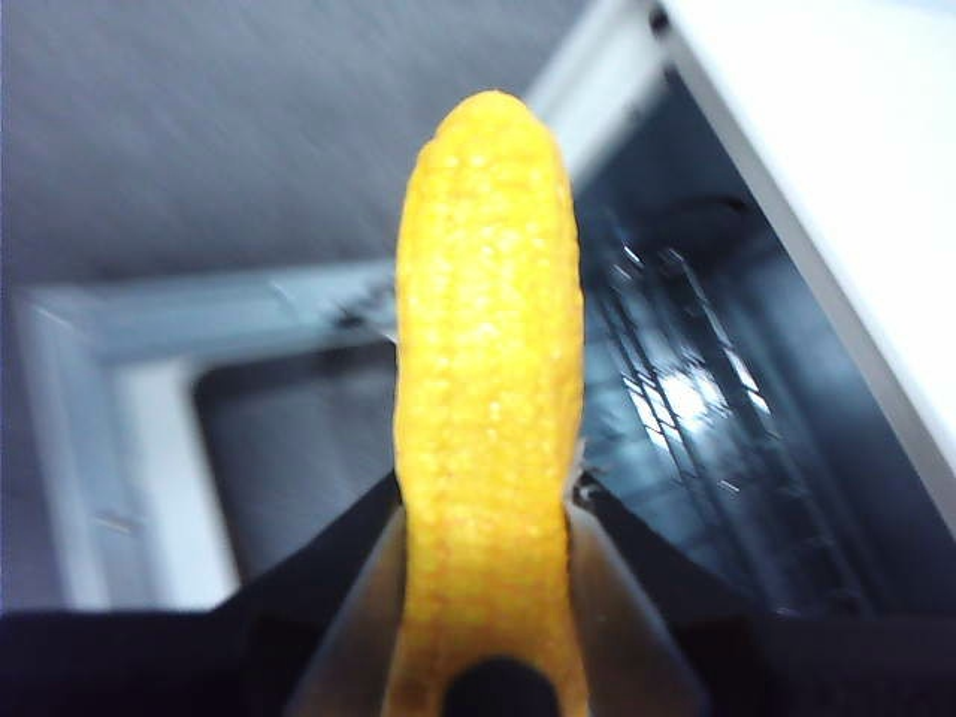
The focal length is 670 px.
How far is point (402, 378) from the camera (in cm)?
11.0
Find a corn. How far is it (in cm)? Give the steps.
Position in the image: (489, 290)
Opposite edges: (480, 94), (485, 658)
Size in pixels = √((485 − 480)² + (658 − 94)²) = 564 px
Actual size ≈ 9.1 cm
Distance = focal length × actual size ÷ size in pixels = 670 × 9.1 ÷ 564 = 10.8 cm
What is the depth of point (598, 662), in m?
0.104
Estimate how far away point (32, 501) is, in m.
0.232
